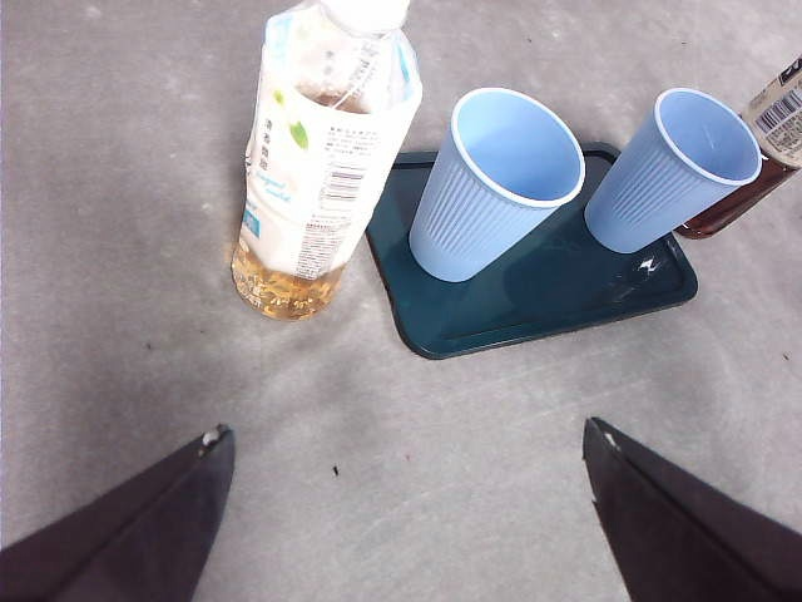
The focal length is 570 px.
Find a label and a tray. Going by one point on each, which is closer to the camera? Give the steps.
Label: at (318, 159), depth ≈ 21.9 cm
Tray: at (558, 282), depth ≈ 41.5 cm
Compare the depths: 21.9 < 41.5
Answer: label
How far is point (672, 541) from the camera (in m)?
0.087
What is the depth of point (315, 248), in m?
0.271
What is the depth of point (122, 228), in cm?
33.4
